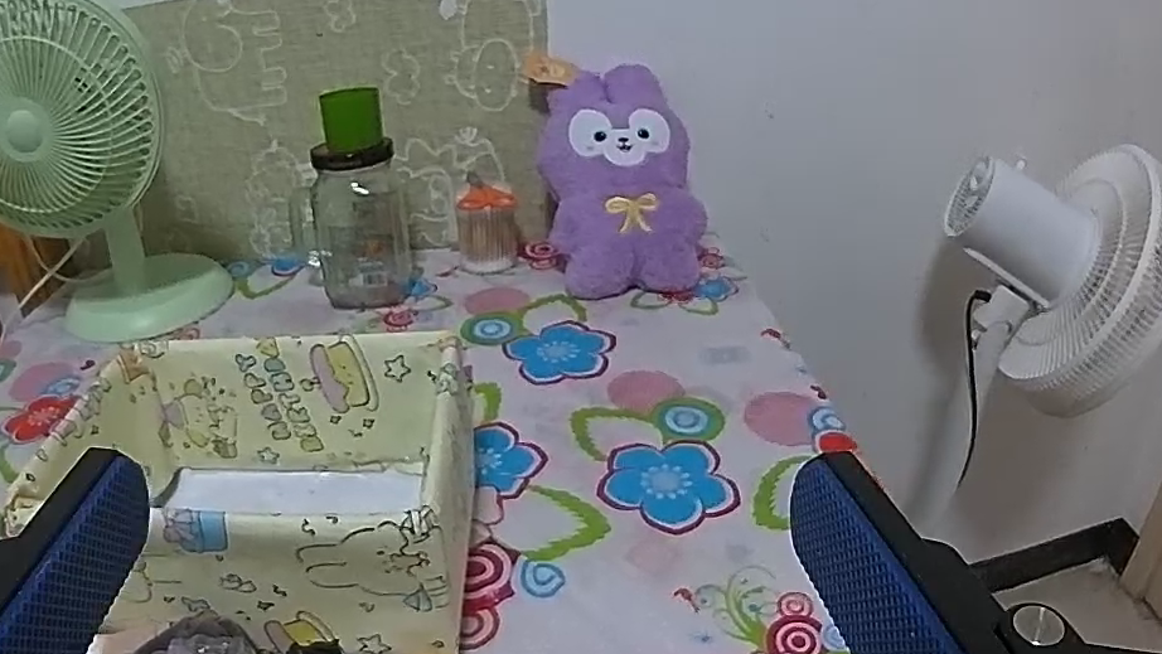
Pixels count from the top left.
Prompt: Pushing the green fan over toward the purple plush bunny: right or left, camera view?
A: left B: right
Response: B

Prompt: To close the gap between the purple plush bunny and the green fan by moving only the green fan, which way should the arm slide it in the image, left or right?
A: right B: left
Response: A

